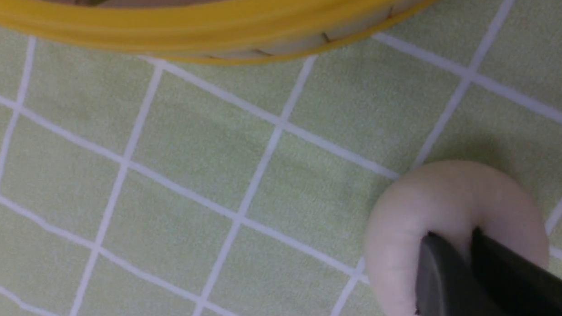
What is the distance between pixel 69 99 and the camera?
160mm

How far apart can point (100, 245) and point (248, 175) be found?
0.229ft

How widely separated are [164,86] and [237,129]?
0.101 feet

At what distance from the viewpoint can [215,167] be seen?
15.5 centimetres

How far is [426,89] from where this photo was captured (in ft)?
0.448

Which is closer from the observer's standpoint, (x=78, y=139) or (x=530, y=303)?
(x=530, y=303)

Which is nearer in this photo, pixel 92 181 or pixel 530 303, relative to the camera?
pixel 530 303

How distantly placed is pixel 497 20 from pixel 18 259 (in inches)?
8.06

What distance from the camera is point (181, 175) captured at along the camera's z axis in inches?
6.21

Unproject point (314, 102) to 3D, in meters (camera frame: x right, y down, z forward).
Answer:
(0.012, -0.019, 0.144)

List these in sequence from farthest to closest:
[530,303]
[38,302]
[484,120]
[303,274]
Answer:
[38,302] > [303,274] > [484,120] > [530,303]

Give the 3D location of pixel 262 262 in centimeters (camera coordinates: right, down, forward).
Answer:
(-0.7, 4.0, 15.8)

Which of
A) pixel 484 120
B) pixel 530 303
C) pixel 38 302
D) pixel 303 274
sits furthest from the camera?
pixel 38 302

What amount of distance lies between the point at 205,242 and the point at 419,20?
11.1 cm

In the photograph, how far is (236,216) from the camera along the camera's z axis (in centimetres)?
15.7

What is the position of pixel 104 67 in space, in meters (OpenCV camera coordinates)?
(-0.065, -0.033, 0.155)

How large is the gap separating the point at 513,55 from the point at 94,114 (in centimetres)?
14.8

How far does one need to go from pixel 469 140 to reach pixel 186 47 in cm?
9.9

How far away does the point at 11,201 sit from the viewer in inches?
6.83

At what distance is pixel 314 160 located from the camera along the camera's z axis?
0.148 m

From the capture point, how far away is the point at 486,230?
0.375 feet

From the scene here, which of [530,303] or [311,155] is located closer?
[530,303]

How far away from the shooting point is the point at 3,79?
0.539ft
